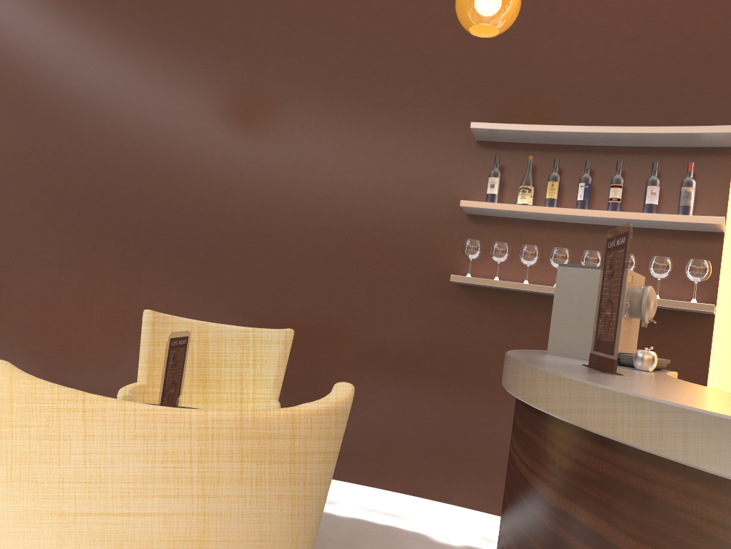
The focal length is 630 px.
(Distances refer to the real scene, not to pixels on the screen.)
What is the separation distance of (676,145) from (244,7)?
8.95ft

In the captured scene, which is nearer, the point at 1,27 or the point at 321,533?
the point at 321,533

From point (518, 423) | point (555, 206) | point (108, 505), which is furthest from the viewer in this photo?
point (555, 206)

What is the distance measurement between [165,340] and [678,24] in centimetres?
318

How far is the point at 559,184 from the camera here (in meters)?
3.49

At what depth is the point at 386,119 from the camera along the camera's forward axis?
155 inches

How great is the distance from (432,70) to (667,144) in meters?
1.42

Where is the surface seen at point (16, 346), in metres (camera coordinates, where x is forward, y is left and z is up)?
(3.95, 2.18, -0.45)

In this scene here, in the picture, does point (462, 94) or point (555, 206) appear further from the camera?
point (462, 94)

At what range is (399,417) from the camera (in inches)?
149

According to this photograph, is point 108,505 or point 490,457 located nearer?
point 108,505

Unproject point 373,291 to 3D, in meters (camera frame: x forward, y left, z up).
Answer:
(3.88, -0.05, -0.10)

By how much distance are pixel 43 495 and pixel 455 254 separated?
2983mm

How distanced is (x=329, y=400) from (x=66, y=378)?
3.27 meters

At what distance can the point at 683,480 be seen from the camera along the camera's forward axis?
1142 mm

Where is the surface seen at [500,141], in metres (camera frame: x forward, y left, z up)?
(3.74, -0.80, 0.79)

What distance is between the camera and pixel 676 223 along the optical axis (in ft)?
10.4

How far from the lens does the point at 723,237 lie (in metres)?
3.23

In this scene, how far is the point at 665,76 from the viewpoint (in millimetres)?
3443

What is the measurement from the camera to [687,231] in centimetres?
332

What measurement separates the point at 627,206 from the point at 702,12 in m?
1.10

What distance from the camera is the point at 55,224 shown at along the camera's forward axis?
13.1 feet

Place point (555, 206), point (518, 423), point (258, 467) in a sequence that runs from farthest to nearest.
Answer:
point (555, 206)
point (518, 423)
point (258, 467)
